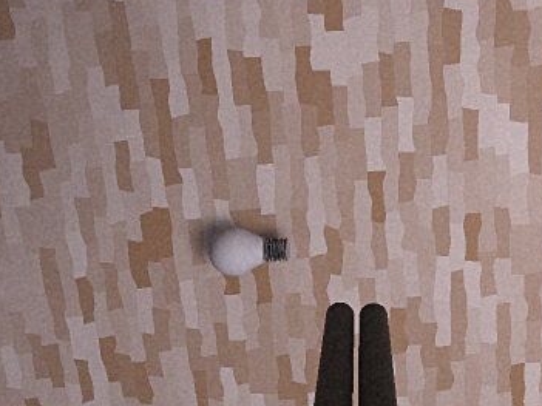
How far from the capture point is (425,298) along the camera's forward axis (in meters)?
0.356

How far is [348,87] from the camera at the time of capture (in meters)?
0.330

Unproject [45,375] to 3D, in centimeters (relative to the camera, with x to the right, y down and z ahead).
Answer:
(-13.8, 10.7, 40.1)

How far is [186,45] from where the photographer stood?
0.336m

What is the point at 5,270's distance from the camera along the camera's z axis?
0.385m

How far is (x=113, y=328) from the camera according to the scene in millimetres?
387

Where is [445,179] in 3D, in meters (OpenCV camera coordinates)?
(0.098, -0.013, 0.336)

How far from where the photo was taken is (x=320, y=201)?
34.9 centimetres

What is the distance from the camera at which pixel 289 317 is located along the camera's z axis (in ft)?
1.215

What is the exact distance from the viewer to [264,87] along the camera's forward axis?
336 millimetres

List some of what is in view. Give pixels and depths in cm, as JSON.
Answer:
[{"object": "bulb", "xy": [244, 250], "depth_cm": 33.6}]
